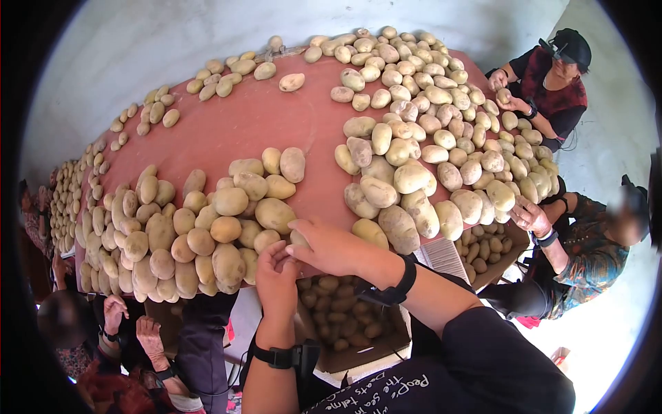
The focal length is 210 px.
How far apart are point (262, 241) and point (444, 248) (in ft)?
1.785

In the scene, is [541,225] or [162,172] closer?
[541,225]

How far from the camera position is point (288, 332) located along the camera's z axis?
0.271m

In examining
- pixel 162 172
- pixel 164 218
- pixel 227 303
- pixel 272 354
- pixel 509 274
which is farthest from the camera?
pixel 509 274

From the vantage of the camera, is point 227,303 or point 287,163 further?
point 227,303

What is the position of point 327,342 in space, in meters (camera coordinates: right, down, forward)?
(-0.047, 0.458, 0.583)

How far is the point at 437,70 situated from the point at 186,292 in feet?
2.778

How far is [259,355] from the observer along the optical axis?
9.72 inches

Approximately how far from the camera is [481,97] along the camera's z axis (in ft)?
1.667

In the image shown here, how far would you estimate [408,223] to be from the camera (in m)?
0.392

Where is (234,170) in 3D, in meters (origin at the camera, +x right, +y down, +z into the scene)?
(-0.228, -0.068, 0.407)

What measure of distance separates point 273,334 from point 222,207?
229 millimetres

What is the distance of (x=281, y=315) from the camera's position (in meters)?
0.270

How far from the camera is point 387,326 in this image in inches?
24.17

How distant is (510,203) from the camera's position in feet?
1.245

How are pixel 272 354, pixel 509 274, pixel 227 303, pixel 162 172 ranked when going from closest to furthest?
pixel 272 354 → pixel 162 172 → pixel 227 303 → pixel 509 274

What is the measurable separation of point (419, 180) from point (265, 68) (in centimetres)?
54.4

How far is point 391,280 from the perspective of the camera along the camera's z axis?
26.7cm

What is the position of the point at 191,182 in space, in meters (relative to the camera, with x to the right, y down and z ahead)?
(-0.346, -0.045, 0.397)

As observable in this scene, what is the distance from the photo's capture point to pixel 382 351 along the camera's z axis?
1.722 ft

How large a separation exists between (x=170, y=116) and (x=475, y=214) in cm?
89.0

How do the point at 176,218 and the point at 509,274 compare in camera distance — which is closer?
the point at 176,218

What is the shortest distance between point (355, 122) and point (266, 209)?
26.3 cm
